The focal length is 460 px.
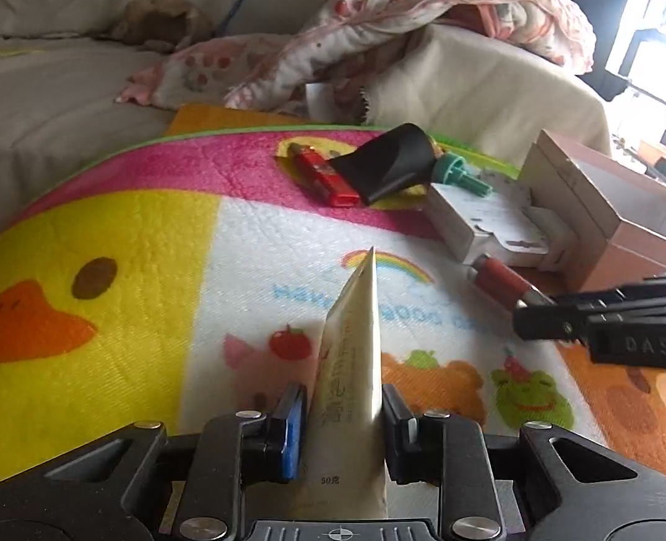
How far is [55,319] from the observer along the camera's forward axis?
0.172 metres

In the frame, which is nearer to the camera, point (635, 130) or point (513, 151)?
point (513, 151)

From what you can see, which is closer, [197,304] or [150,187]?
[197,304]

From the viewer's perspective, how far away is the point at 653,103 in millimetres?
2049

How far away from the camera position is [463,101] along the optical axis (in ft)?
1.614

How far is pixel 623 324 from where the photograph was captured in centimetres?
13.2

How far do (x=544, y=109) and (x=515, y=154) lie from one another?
0.225 feet

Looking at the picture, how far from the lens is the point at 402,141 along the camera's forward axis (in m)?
0.327

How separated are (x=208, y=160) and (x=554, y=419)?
0.899ft

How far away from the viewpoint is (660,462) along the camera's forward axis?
180 millimetres

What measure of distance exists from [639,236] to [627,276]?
0.030m

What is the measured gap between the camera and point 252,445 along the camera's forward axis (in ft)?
0.302

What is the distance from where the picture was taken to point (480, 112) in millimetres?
499

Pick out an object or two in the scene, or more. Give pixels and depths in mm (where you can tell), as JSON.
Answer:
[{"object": "lipstick", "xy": [502, 278]}, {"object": "cream tube", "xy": [352, 362], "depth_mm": 132}, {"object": "colourful mat", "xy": [90, 245], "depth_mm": 216}]

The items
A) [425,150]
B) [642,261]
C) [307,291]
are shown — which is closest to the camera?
[307,291]

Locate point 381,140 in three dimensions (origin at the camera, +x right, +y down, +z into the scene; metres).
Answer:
(0.036, -0.096, 0.333)

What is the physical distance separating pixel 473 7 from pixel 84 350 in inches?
21.11

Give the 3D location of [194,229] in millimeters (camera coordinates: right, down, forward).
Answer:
(-73, -22, 237)
